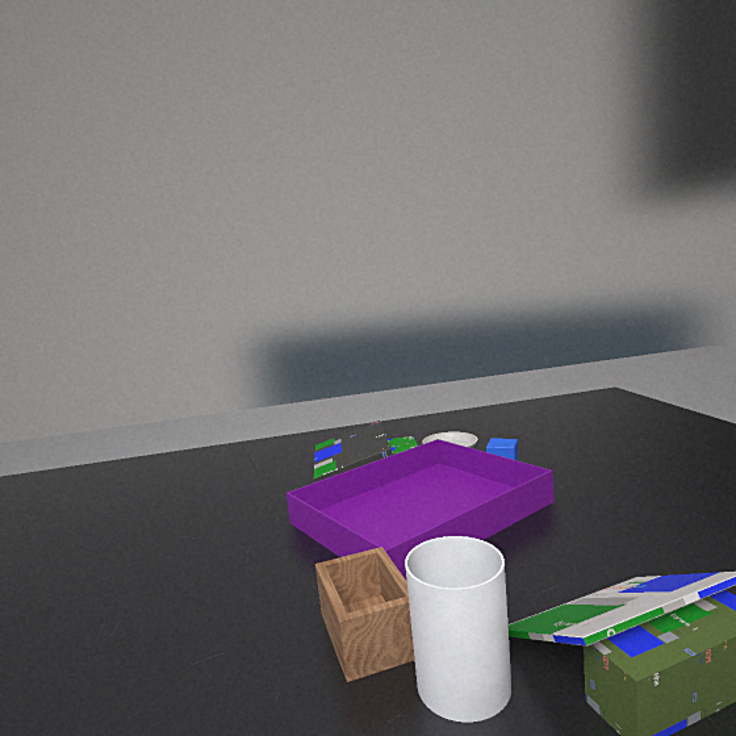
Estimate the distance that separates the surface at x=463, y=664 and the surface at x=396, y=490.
36.7 cm

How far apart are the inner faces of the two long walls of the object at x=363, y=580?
4.6 cm

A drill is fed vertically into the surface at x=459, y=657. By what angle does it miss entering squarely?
90 degrees

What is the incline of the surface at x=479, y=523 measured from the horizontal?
90 degrees

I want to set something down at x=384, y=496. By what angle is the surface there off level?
0 degrees

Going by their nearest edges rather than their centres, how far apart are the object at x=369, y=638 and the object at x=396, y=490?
0.8 cm

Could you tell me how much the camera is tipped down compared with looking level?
10 degrees

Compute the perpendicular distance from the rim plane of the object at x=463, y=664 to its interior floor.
8.7 cm

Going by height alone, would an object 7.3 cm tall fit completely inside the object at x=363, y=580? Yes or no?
no

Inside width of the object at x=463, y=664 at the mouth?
6.2 cm

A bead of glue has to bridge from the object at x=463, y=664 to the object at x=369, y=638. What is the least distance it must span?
0.5 cm

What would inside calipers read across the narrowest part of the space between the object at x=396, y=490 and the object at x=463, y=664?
9.4 cm

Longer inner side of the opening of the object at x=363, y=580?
7.0 cm

